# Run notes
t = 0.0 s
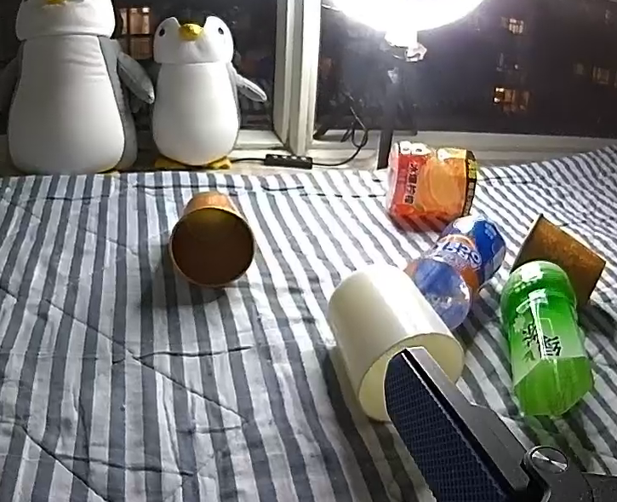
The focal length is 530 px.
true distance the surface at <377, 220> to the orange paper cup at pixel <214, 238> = 232 mm
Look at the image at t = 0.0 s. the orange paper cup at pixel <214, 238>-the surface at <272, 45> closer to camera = the orange paper cup at pixel <214, 238>
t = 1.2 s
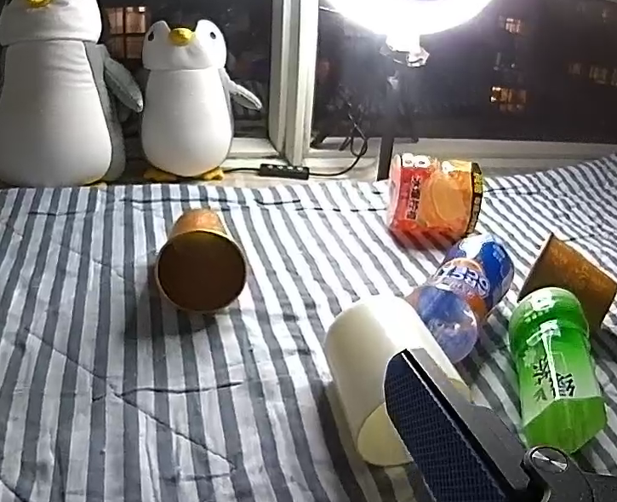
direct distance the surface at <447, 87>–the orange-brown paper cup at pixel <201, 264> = 600 mm
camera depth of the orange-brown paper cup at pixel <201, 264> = 421 mm
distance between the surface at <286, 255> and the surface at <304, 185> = 159 mm
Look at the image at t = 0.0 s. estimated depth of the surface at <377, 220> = 618 mm
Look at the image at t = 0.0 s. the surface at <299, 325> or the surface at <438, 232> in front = the surface at <299, 325>
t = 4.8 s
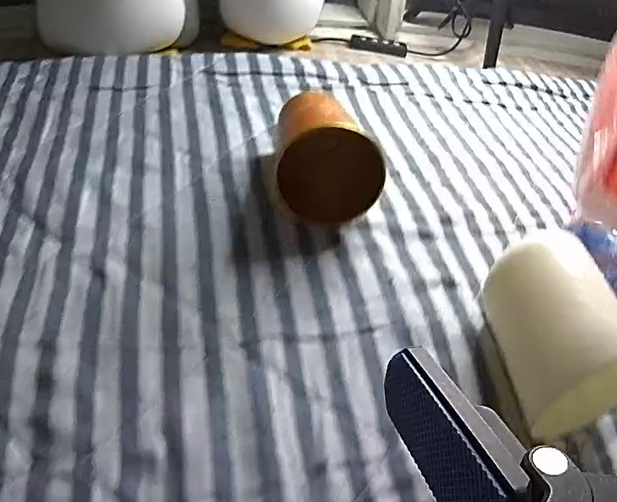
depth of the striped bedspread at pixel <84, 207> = 334 mm
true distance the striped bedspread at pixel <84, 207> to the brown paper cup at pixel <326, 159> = 168 mm
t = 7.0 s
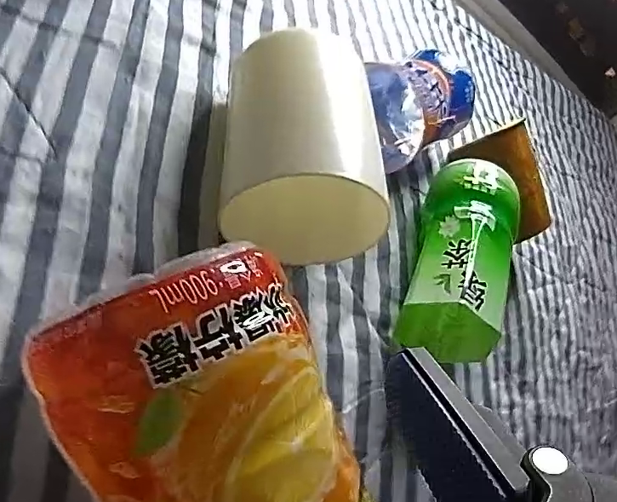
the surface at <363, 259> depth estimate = 307 mm
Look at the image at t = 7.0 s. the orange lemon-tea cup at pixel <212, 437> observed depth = 119 mm
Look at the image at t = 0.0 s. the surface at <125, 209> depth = 571 mm
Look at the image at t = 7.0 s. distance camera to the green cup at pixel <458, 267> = 281 mm
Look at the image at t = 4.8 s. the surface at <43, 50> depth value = 498 mm
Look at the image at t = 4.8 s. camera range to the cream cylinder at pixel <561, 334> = 242 mm
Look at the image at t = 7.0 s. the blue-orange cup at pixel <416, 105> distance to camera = 290 mm
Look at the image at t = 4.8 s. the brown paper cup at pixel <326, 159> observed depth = 338 mm
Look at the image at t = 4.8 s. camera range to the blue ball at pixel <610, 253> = 305 mm
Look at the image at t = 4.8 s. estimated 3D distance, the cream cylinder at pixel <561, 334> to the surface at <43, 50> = 559 mm
